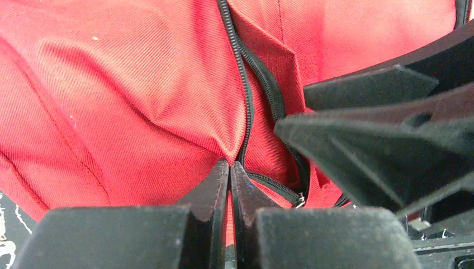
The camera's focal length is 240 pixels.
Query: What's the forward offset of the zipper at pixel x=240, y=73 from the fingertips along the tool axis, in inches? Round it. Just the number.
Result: 2
